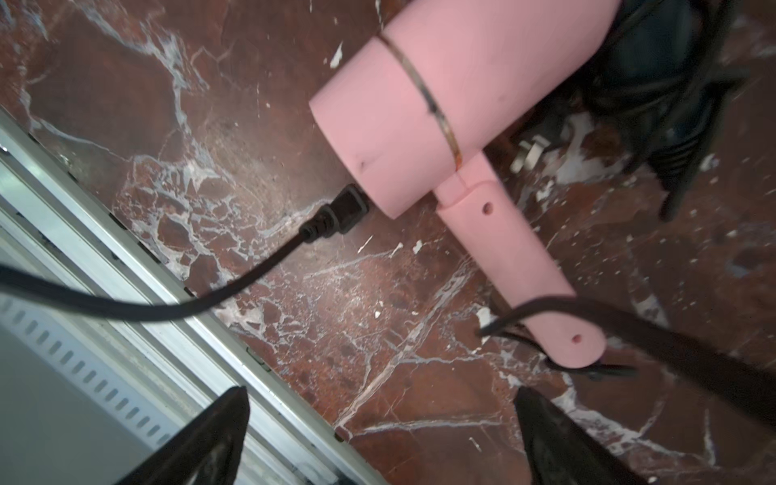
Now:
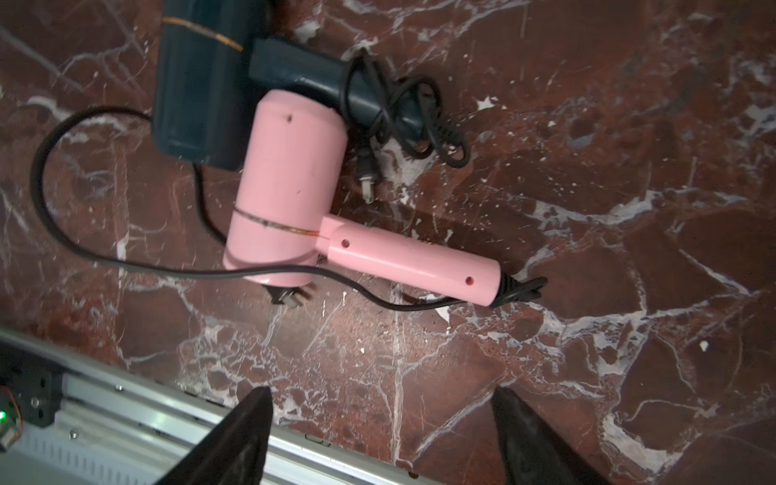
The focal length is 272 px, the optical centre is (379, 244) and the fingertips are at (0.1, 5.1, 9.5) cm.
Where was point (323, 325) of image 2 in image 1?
[351, 262]
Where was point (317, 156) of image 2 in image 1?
[552, 67]
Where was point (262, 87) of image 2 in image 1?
out of view
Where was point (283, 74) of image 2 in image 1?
out of view
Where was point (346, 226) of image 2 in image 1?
[497, 187]
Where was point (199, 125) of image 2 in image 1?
out of view
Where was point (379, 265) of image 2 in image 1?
[496, 258]
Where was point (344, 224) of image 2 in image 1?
[496, 183]
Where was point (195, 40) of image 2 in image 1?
out of view
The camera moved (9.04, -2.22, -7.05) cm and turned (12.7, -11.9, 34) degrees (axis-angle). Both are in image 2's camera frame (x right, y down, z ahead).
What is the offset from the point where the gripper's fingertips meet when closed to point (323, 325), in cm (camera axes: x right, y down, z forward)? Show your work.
Match in image 1: (351, 262)
Lens distortion: small
With the camera's turn undone = (351, 262) rotated by (-12.7, 11.9, -34) degrees = (438, 318)
Shift in x = 438 - 323 = 115 px
Pixels from centre = 438 - 379 = 59 px
Depth = (focal length * move right - pixels from centre * move ahead) / shift = (272 * 9.04 - 59 * (-7.05)) / 115 = (2458.88 - (-415.95)) / 115 = 2874.83 / 115 = 25.0 cm
Right of the camera ≈ -5.1 cm
Down from the camera ≈ 7.0 cm
From the fingertips = (right, down, depth) - fingertips = (-5.1, 7.0, 25.0) - (0.1, 5.1, 9.5) = (-5.2, 1.9, 15.5) cm
Would closing now pinch that exact spot? no
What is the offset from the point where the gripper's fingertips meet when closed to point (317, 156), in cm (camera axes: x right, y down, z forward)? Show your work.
Match in image 1: (552, 67)
Lens distortion: small
With the camera's turn undone = (552, 67) rotated by (-12.7, 11.9, -34) degrees = (490, 51)
Shift in x = 490 - 317 = 173 px
Pixels from centre = 490 - 379 = 111 px
Depth = (focal length * move right - pixels from centre * move ahead) / shift = (272 * 9.04 - 111 * (-7.05)) / 173 = (2458.88 - (-782.55)) / 173 = 3241.43 / 173 = 18.7 cm
Right of the camera ≈ -4.2 cm
Down from the camera ≈ -5.6 cm
From the fingertips = (right, down, depth) - fingertips = (-4.2, -5.6, 18.7) - (0.1, 5.1, 9.5) = (-4.3, -10.7, 9.2) cm
Would closing now pinch that exact spot? no
